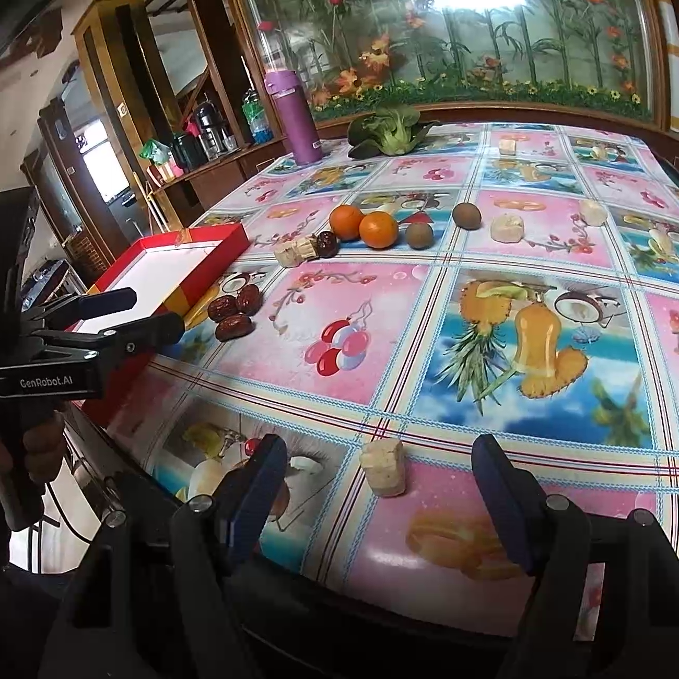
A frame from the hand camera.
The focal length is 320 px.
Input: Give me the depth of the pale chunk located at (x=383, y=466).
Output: 11.8 cm.
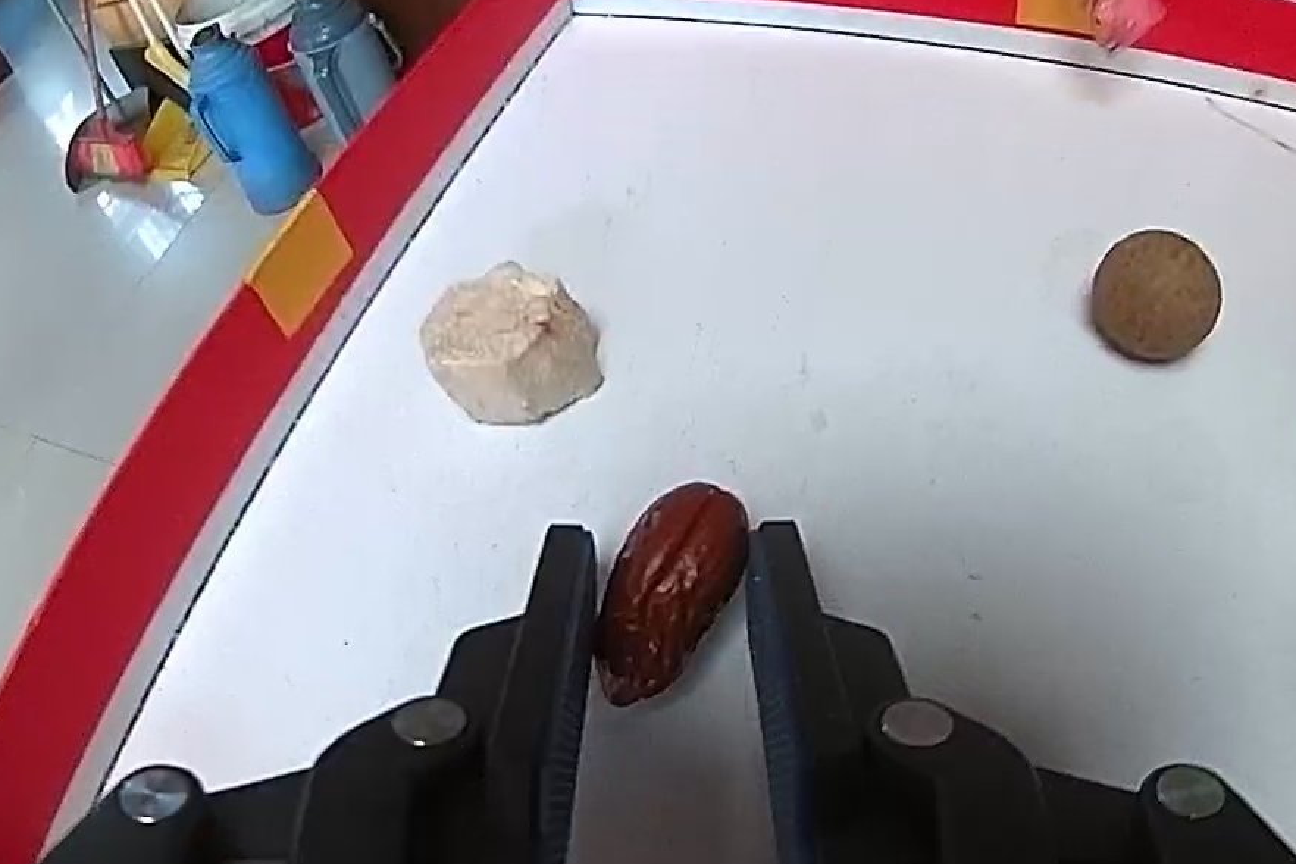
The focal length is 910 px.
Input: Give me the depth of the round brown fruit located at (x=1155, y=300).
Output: 13.4 cm.
